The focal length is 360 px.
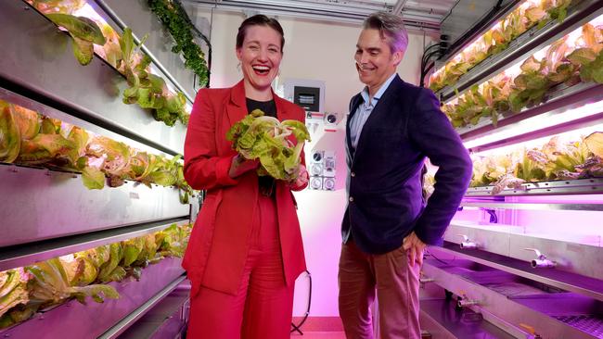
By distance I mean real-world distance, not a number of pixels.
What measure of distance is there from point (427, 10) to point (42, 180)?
4.14m

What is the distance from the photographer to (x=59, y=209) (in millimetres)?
1443

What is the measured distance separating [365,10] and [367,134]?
281cm

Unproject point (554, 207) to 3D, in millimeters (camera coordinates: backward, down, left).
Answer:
(-2098, 222, -1493)

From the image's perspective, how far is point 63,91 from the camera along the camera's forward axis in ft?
4.72

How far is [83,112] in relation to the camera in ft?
5.32

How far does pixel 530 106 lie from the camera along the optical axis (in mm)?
2295

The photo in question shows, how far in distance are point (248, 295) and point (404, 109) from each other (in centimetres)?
112

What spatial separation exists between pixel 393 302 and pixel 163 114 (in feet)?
6.16

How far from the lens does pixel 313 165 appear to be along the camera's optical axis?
412cm

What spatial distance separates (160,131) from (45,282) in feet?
4.83

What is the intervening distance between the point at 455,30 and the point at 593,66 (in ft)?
7.20

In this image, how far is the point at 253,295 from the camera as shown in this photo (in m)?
1.44

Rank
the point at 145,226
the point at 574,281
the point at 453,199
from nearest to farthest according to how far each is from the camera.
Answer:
the point at 453,199 → the point at 574,281 → the point at 145,226

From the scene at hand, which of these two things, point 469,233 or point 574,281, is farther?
point 469,233

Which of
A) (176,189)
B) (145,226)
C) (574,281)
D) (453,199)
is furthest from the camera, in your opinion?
(176,189)

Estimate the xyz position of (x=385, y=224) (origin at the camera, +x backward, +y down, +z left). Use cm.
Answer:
(-172, 27, -41)

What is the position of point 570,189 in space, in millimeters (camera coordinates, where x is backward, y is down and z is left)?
(-1925, 108, -1455)

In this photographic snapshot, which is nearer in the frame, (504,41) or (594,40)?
(594,40)

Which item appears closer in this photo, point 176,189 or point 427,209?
point 427,209

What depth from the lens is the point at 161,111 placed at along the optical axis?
2.43 meters

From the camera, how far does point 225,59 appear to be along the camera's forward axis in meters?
4.08

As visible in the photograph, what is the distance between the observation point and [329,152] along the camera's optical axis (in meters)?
4.14
